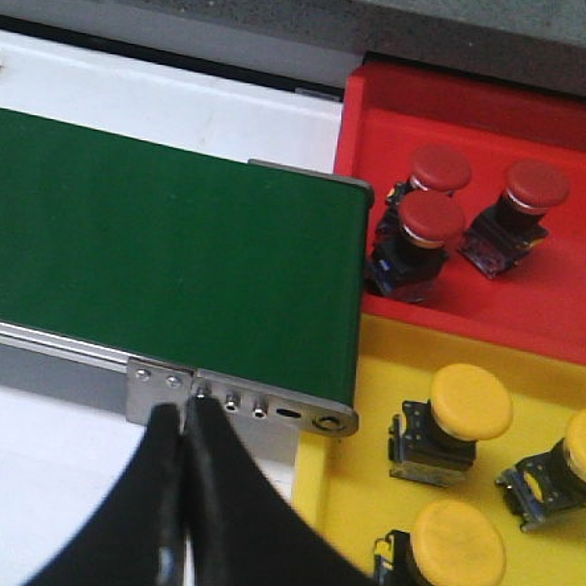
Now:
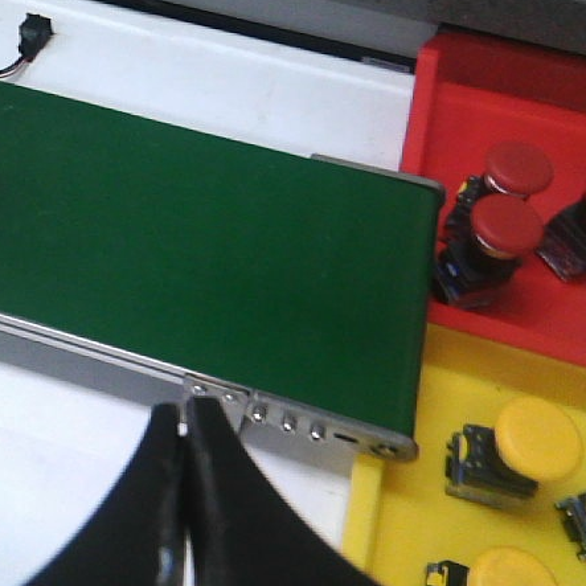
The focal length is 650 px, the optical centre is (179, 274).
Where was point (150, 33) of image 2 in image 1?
[93, 67]
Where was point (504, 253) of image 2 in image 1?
[432, 242]
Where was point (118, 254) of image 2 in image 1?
[61, 247]
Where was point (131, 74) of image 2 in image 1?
[76, 102]
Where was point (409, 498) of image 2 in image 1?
[354, 482]
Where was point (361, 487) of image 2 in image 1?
[307, 467]
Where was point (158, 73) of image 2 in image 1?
[101, 101]
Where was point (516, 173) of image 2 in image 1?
[439, 171]
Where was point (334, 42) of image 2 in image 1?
[267, 75]
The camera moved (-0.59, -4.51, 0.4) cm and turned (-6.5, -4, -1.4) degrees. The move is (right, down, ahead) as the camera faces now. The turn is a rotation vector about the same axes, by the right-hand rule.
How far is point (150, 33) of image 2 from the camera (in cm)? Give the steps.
In image 1: (93, 67)
Lens distortion: small
Without the rotation = (93, 67) rotated by (6.5, 4, 1.4) degrees = (142, -18)
Disparity in y = -18 - 33 = -51 px
Pixels from centre = -18 - 274 = -292 px
Depth = (focal length * move down - pixels from centre * move ahead) / disparity = (650 * (-4.51) - (-292) * 0.4) / (-51) = (-2931.5 - (-116.8)) / (-51) = -2814.7 / (-51) = 55.2 cm
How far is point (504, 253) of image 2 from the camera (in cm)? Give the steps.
In image 1: (432, 242)
Lens distortion: small
Without the rotation = (432, 242) rotated by (6.5, 4, 1.4) degrees = (491, 172)
Disparity in y = 172 - 253 = -81 px
Pixels from centre = 172 - 274 = -102 px
Depth = (focal length * move down - pixels from centre * move ahead) / disparity = (650 * (-4.51) - (-102) * 0.4) / (-81) = (-2931.5 - (-40.8)) / (-81) = -2890.7 / (-81) = 35.7 cm
